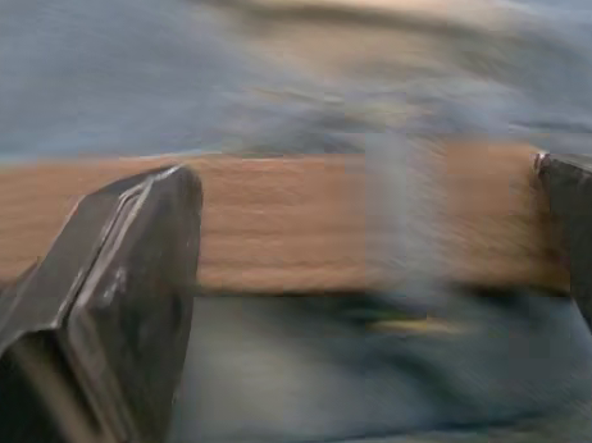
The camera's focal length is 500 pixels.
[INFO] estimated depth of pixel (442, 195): 0.096m
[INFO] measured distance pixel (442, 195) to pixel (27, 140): 0.093m
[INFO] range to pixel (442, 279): 0.092m
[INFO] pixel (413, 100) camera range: 0.117m
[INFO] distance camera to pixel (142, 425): 0.069m
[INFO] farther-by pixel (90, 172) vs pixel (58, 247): 0.038m
